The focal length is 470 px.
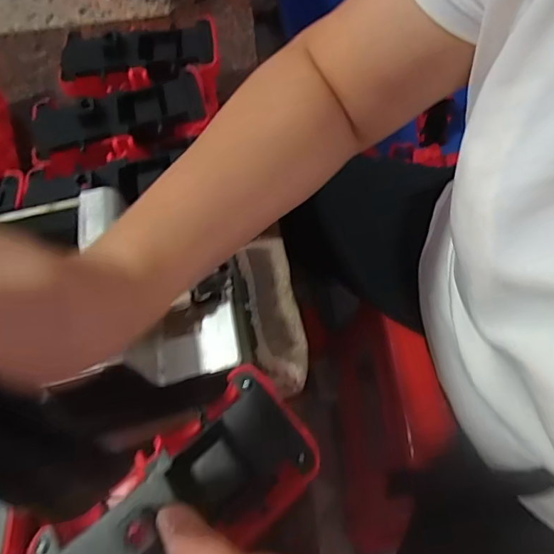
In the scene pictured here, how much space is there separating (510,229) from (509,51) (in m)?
0.077

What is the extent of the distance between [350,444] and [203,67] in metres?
0.678

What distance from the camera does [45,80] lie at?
23.14 inches

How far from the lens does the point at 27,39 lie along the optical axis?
640 millimetres

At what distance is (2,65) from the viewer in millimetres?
604

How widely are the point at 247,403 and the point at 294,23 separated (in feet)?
3.243

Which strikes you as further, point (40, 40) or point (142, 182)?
point (40, 40)

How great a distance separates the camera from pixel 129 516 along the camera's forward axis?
29.9cm

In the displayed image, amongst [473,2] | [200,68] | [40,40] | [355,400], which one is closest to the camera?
[473,2]

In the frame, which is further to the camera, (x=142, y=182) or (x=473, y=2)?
(x=142, y=182)

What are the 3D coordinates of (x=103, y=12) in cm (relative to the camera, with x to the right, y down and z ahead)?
(-23.7, -36.9, 63.6)

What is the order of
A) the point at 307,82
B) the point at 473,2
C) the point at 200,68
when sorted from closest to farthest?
the point at 473,2 → the point at 307,82 → the point at 200,68

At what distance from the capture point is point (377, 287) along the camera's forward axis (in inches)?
24.78

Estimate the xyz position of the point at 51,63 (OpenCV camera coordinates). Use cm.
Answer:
(-28.5, -27.8, 60.6)

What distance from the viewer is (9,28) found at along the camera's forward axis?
64.6cm

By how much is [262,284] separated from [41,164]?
0.699 feet

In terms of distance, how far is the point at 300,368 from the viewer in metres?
0.390

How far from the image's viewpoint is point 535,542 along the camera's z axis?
1.622 feet

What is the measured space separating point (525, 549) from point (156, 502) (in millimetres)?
396

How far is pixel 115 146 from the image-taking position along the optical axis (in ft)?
1.391

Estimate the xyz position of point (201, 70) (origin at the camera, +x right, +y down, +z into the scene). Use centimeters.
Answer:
(-7.3, -20.9, 45.6)

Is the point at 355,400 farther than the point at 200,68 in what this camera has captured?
Yes

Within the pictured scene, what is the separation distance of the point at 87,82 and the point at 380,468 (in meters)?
0.739
